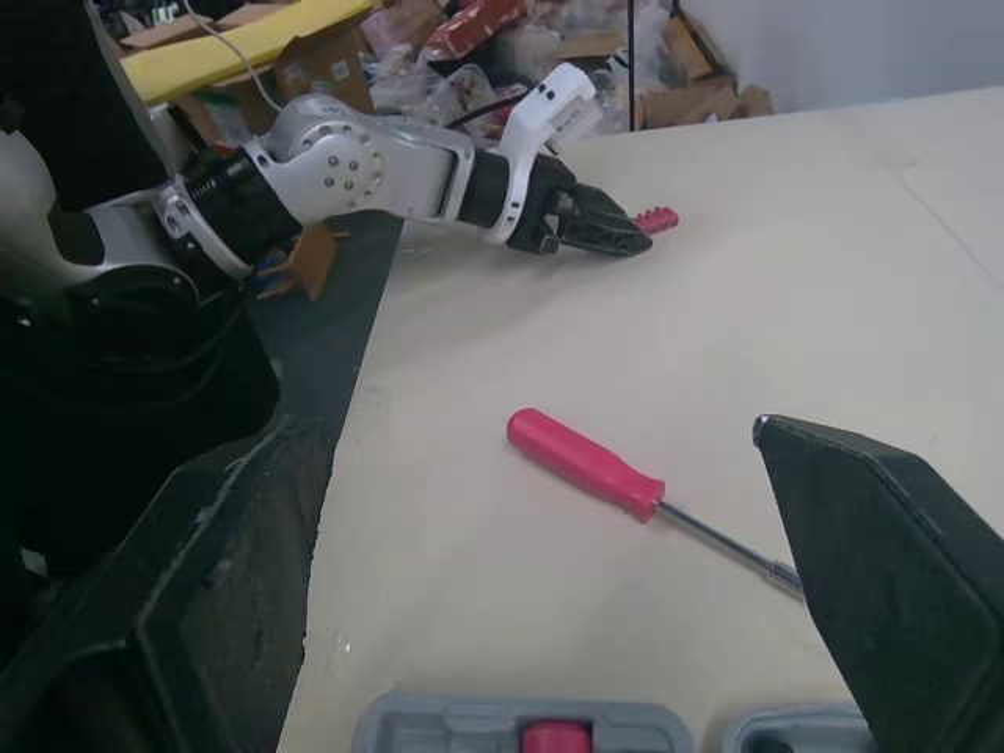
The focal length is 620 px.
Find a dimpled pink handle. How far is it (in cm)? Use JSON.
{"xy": [545, 440], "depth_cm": 30.5}
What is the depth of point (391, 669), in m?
0.251
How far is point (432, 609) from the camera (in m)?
0.269
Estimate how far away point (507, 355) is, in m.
0.380
